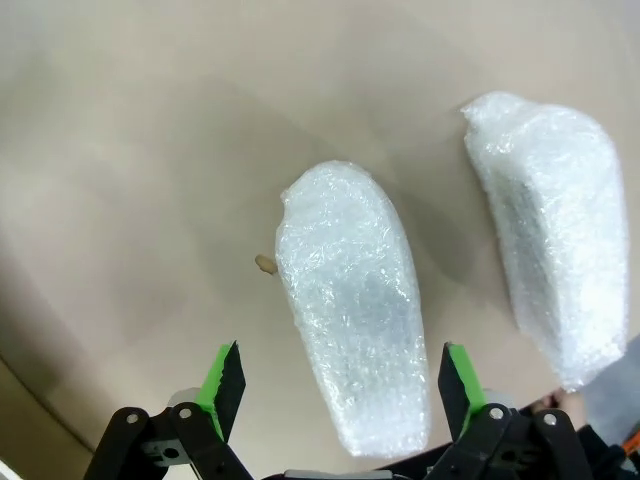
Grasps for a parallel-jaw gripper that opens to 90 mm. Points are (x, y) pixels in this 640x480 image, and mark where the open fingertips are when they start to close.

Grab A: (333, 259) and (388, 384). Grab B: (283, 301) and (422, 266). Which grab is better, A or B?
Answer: B

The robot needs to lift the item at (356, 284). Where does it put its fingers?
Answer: [[291, 340], [433, 309]]

